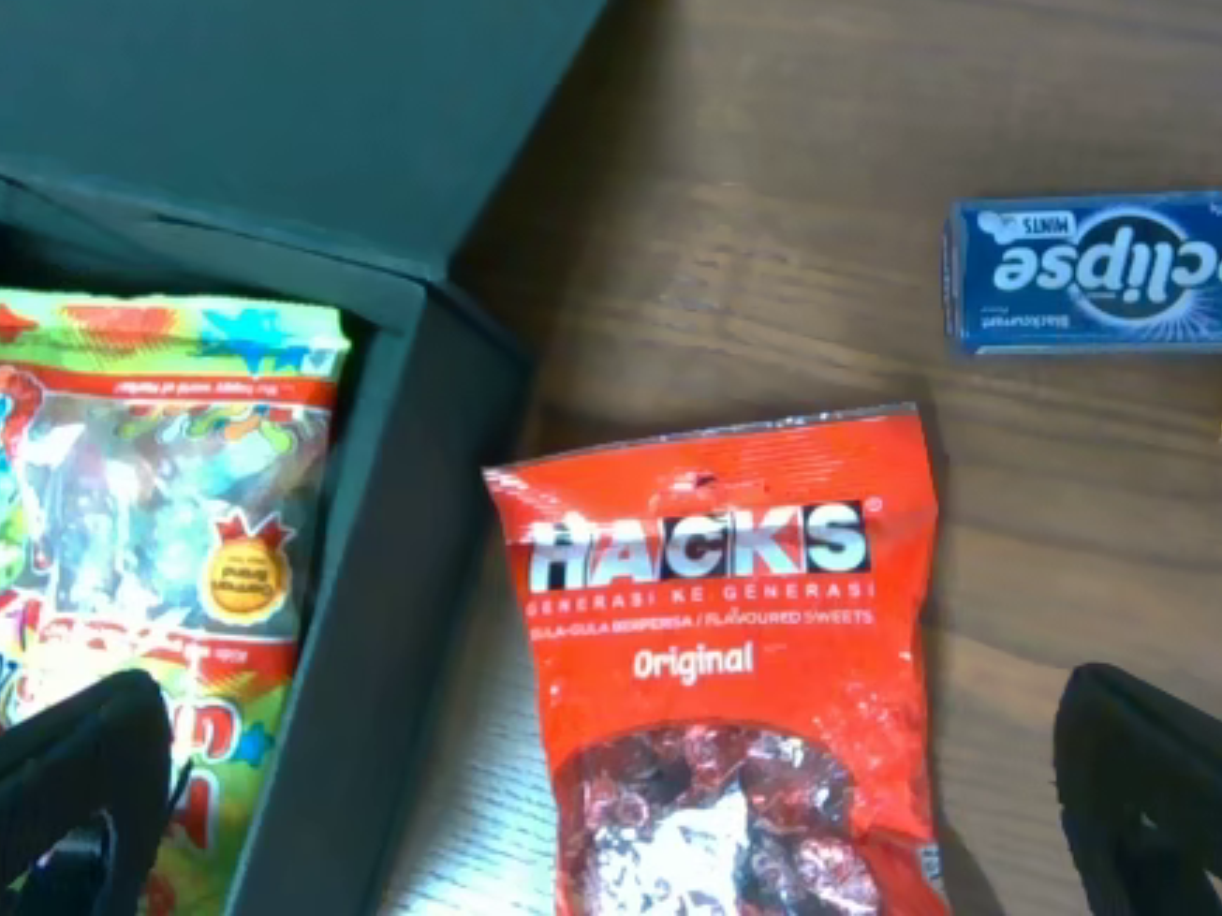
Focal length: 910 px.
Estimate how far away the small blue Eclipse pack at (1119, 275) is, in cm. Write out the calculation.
Real size ≈ 3.9 cm
Edges: (1116, 195), (1122, 349)
Size in the image = √((1122 - 1116)² + (349 - 195)²) = 154 px
Depth = focal length · real size / size in the image = 910 · 3.9 / 154 = 23.0 cm
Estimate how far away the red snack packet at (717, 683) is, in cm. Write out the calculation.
Real size ≈ 9.3 cm
Edges: (541, 704), (921, 659)
Size in the image = √((921 - 541)² + (704 - 659)²) = 383 px
Depth = focal length · real size / size in the image = 910 · 9.3 / 383 = 22.1 cm
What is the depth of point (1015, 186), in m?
0.251
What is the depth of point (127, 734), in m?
0.089
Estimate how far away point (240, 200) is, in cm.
20.7
